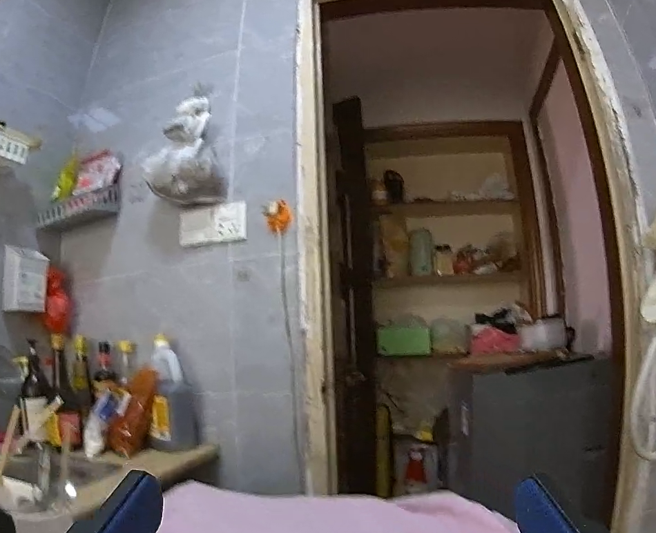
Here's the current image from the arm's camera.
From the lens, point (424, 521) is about 40 cm away.
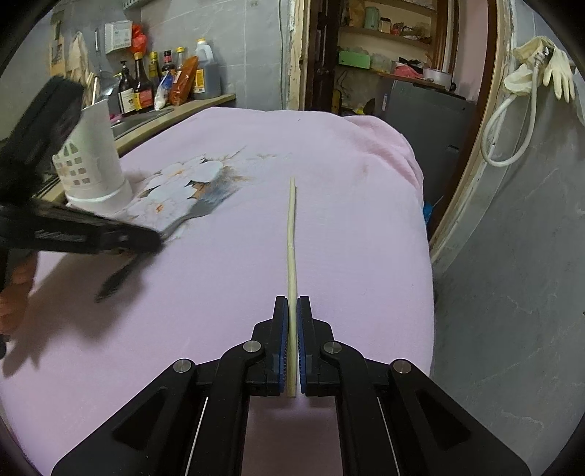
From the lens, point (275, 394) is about 6 cm away.
